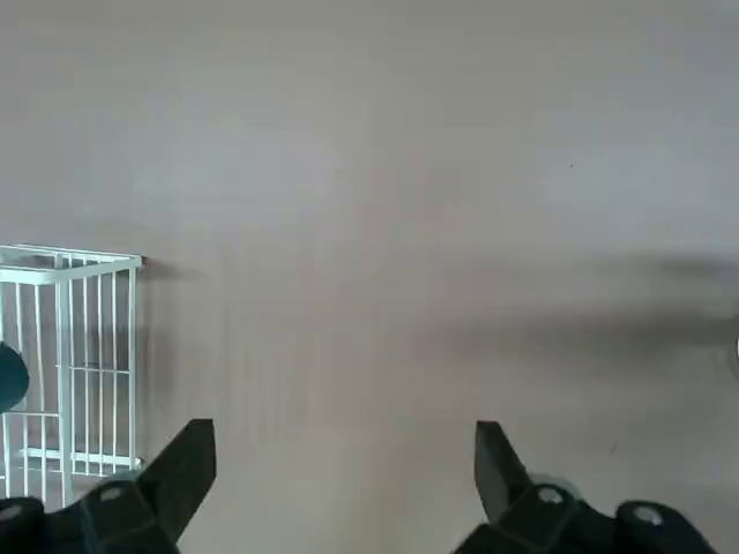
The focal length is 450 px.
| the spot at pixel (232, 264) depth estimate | 60.3cm |
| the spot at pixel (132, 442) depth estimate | 63.3cm |
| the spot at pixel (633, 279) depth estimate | 58.9cm |
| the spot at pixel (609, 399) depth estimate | 61.3cm |
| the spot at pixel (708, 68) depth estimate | 54.8cm |
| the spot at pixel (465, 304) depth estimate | 60.0cm |
